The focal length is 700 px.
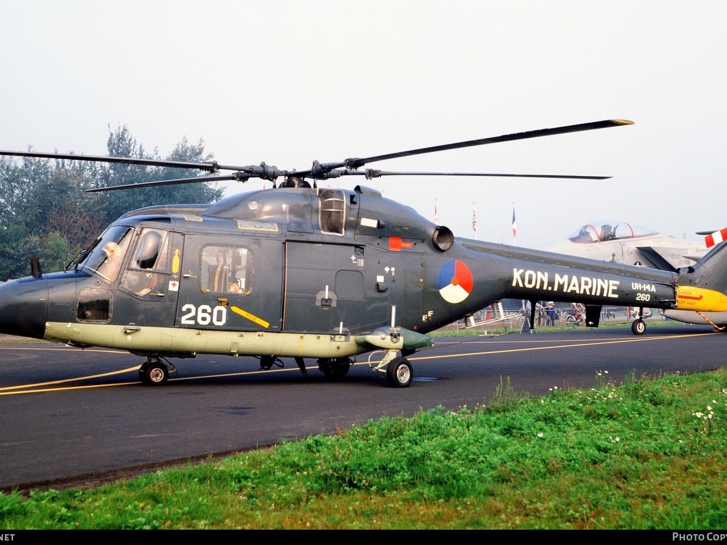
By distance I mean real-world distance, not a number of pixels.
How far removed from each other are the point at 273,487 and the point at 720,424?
5.78m

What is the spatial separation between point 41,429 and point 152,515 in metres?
4.38

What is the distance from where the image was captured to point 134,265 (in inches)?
498

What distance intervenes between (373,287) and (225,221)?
3221 millimetres

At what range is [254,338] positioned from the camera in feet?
43.3

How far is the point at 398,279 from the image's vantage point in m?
14.6

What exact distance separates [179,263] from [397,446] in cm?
706

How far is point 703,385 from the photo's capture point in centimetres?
1188

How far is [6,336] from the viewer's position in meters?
37.8

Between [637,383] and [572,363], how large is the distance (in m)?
5.81

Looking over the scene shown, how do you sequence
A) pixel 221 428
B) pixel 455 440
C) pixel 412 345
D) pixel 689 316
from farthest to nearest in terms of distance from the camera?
pixel 689 316
pixel 412 345
pixel 221 428
pixel 455 440

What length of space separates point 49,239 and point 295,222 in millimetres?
50128

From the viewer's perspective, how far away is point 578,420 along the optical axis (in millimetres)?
8593

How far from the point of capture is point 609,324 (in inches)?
1654

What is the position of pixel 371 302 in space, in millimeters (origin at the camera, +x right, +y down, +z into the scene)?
(167, 605, 14268)

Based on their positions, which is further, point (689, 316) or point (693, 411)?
point (689, 316)

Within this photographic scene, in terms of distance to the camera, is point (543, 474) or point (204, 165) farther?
point (204, 165)

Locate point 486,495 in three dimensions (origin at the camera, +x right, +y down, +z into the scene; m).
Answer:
(1.00, 1.82, 5.65)

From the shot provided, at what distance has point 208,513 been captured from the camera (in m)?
5.06

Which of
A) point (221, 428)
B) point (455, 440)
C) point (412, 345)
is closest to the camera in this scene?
point (455, 440)

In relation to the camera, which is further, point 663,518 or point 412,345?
point 412,345

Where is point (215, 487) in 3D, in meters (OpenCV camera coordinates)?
(-1.23, 1.78, 5.83)

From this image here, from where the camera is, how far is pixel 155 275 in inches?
501
